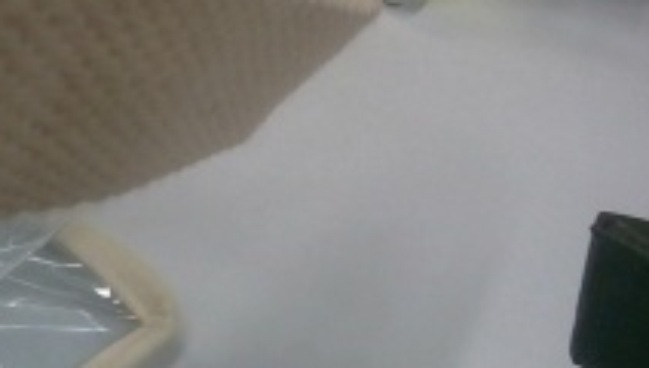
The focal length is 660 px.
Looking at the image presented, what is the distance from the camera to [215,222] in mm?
201

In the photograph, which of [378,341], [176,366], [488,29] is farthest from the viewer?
[488,29]

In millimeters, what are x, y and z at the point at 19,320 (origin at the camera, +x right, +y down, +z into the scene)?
(-74, 33, 151)

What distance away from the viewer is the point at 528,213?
0.246 m

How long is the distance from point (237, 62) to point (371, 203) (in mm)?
166

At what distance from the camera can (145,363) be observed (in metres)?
0.154

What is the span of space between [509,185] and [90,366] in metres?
0.168

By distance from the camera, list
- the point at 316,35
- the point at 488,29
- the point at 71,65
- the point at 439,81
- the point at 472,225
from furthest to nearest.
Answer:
the point at 488,29 → the point at 439,81 → the point at 472,225 → the point at 316,35 → the point at 71,65

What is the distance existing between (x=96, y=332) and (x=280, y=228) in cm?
7.1

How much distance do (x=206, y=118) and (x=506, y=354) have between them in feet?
0.496

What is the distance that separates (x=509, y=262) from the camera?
224mm

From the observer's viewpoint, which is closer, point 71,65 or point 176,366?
point 71,65

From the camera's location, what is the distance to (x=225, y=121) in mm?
74

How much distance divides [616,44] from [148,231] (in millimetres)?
282

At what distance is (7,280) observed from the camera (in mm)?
156

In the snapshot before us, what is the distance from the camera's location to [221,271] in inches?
7.37

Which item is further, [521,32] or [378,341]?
[521,32]

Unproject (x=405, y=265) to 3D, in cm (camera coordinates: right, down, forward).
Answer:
(2.4, 2.5, 21.0)

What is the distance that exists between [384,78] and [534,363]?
137mm

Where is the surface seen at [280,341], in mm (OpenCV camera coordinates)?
(-12, 42, 175)

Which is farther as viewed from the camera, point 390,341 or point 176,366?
point 390,341

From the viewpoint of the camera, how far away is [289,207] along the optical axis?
0.707 feet

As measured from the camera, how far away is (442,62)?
1.022ft
